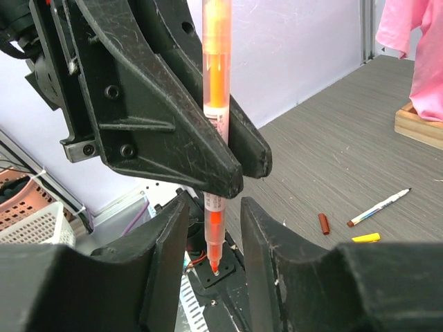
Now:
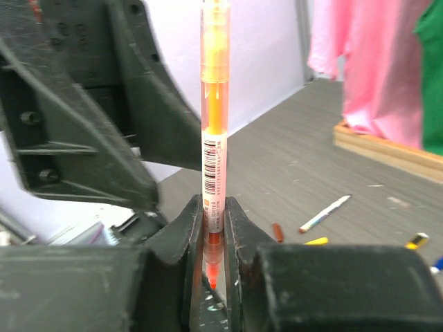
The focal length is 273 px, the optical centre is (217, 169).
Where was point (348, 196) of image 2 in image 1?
[407, 190]
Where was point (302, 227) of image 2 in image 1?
[352, 220]
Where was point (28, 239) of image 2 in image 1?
[79, 210]
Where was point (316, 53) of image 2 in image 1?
[385, 27]
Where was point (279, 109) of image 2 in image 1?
[332, 90]
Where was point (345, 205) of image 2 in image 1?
[403, 200]
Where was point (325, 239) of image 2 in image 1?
[377, 235]
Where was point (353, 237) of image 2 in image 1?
[410, 236]
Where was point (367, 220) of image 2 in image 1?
[429, 219]
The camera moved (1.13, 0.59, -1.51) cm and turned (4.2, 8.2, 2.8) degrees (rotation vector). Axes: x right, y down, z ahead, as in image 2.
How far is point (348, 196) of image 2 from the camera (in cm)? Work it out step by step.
Match in image 1: (407, 190)
Lens distortion: small
With the camera's turn undone = (407, 190) rotated by (-4.2, -8.2, -2.8) degrees = (356, 200)
Shift in x = 356 - 348 = 8 px, too small to triangulate
Depth by eye ≈ 54.3 cm
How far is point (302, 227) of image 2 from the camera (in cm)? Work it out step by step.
Match in image 1: (352, 220)
Lens distortion: small
With the camera's turn undone = (352, 220) rotated by (-4.2, -8.2, -2.8) degrees = (311, 232)
Shift in x = 311 - 302 = 9 px, too small to triangulate
Depth by eye ≈ 52.1 cm
